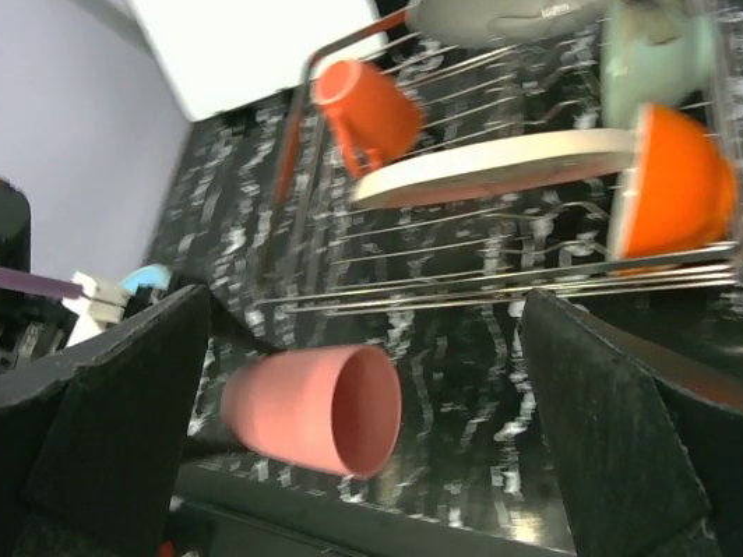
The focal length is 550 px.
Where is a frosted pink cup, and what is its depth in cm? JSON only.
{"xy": [319, 409], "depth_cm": 30.4}
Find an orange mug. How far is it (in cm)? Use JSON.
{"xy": [374, 120], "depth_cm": 55.5}
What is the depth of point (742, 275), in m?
0.371
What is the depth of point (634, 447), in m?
0.084
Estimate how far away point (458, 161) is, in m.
0.306
